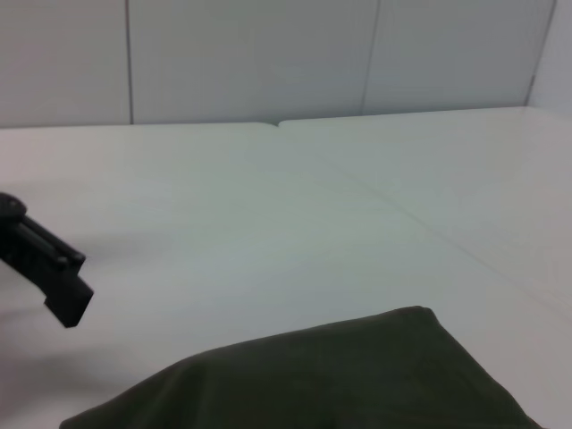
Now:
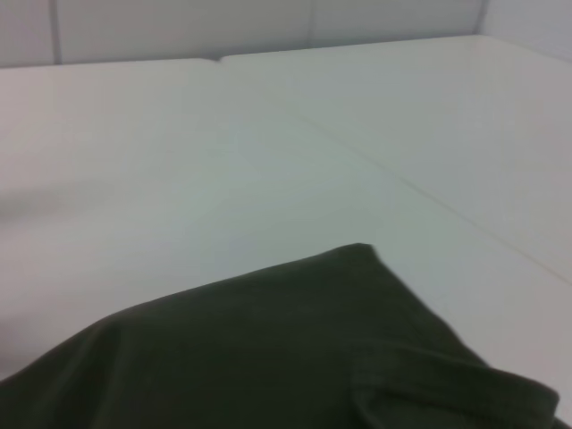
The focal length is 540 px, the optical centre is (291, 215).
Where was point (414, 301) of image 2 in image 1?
[475, 366]
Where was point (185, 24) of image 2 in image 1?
[248, 91]
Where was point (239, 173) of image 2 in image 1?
[298, 232]
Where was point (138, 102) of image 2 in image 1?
[203, 161]
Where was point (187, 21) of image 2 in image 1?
[250, 87]
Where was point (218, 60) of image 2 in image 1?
[275, 124]
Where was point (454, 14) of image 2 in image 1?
[503, 86]
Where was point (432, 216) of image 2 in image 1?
[487, 283]
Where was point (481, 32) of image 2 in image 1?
[530, 104]
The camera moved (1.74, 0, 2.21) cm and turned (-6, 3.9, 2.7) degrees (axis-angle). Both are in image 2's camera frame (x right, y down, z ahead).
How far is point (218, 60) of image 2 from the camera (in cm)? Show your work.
In image 1: (275, 124)
Lens distortion: small
With the camera's turn undone = (275, 124) rotated by (6, -3.9, -2.7) degrees = (231, 66)
Parallax in x = 231 - 218 = 13 px
Pixels from centre = 231 - 291 = -60 px
Depth = (focal length × move right - pixels from centre × move ahead) / parallax = (540 × 1.74 - (-60) × 2.21) / 13 = (939.6 - (-132.6)) / 13 = 1072.2 / 13 = 82.5 cm
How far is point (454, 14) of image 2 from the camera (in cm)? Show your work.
In image 1: (503, 86)
Lens distortion: small
With the camera's turn undone = (503, 86) rotated by (6, -3.9, -2.7) degrees = (460, 19)
Parallax in x = 460 - 454 = 6 px, too small to triangulate
Depth by eye ≈ 103.0 cm
